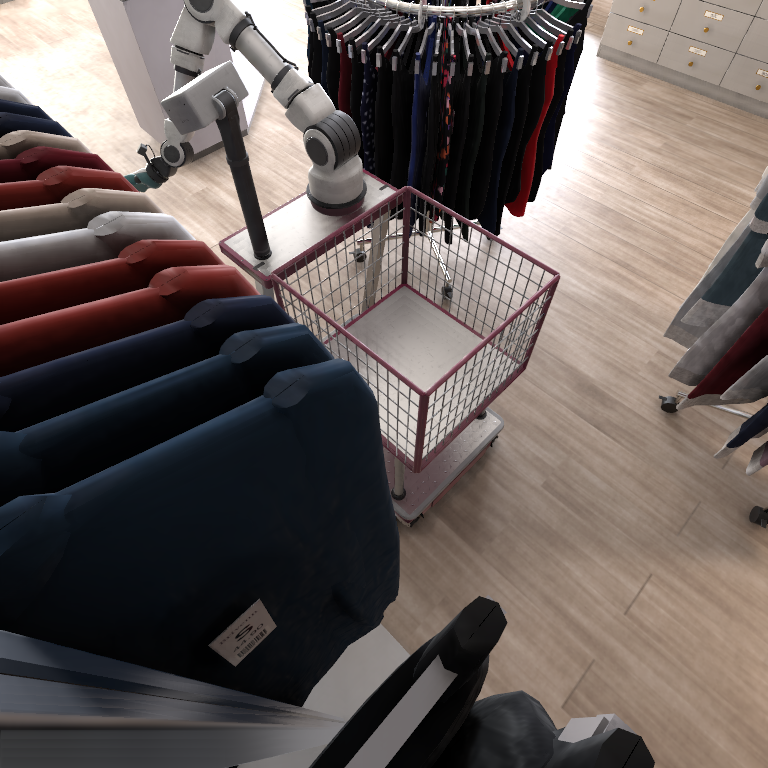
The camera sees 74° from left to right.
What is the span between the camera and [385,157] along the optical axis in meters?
1.79

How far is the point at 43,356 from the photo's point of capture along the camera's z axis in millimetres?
261

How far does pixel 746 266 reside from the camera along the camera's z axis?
1452 millimetres

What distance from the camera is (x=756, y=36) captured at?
10.149ft

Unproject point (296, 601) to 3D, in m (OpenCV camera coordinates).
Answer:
(-0.079, 0.197, 0.463)

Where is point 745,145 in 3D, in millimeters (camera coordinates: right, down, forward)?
(2228, -1470, 3151)

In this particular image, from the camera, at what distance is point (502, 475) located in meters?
1.94

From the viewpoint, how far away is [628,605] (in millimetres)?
1678

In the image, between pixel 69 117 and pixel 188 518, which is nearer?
pixel 188 518

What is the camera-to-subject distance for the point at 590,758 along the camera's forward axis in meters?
0.14

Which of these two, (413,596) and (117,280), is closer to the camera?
(117,280)

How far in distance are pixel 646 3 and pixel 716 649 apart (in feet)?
12.66

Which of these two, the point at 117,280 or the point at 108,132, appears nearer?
the point at 117,280

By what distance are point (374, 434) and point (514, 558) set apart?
1593 millimetres

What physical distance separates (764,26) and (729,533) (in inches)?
122.33

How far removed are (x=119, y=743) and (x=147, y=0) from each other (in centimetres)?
309.4

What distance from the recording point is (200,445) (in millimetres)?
226

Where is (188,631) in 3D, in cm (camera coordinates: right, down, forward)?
(-12.1, 15.3, 31.6)

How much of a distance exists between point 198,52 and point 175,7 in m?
1.67

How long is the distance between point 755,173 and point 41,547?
12.627 feet

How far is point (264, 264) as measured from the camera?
1.35 m

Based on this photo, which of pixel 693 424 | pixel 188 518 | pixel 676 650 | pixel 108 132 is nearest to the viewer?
pixel 188 518

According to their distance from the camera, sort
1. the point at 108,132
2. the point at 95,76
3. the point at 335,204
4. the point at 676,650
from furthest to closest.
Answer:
the point at 95,76 > the point at 108,132 > the point at 676,650 > the point at 335,204
